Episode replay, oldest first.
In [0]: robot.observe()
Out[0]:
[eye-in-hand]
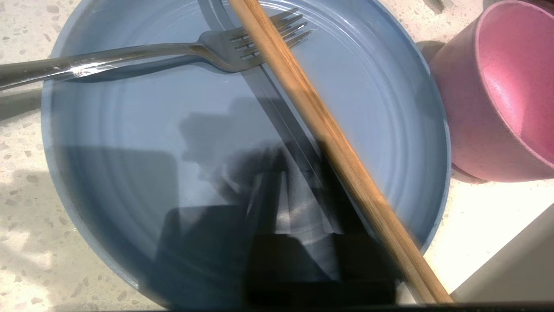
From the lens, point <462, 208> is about 19.3cm away.
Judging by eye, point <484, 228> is 19.5cm from the camera.
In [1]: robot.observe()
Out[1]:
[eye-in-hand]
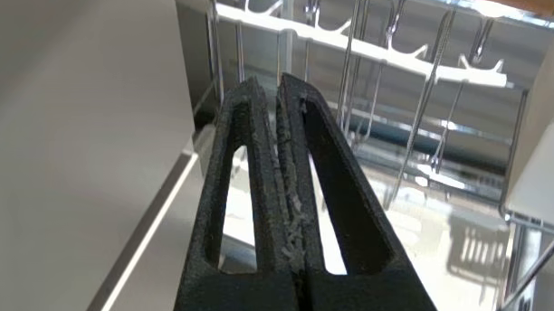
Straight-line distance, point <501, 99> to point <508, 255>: 21.0cm.
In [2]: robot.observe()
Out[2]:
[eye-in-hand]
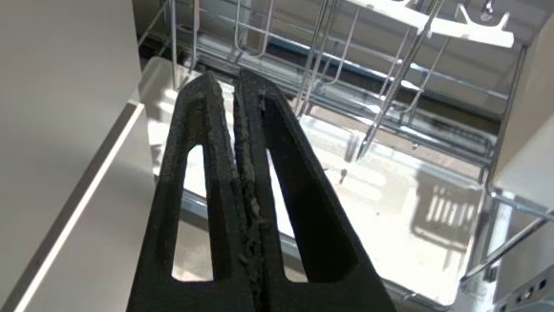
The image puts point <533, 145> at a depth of 44.1cm.
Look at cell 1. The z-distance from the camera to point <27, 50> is 25.6cm.
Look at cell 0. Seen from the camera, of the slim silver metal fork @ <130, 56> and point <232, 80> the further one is point <232, 80>.
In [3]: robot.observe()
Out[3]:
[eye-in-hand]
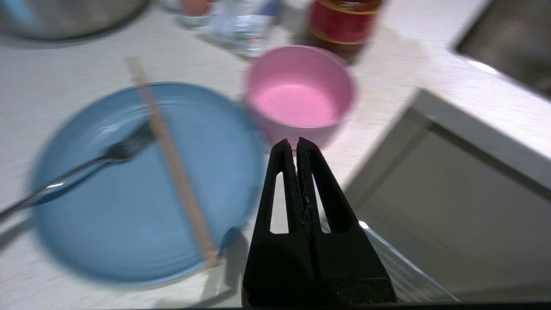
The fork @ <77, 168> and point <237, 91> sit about 18.4cm from each other.
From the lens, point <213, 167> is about 27.5cm away.
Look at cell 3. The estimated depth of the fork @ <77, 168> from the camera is 25.8cm.
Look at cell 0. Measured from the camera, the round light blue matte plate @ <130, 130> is 13.6cm away.
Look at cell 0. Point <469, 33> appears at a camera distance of 15.9cm.
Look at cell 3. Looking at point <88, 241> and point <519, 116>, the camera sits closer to point <88, 241>.
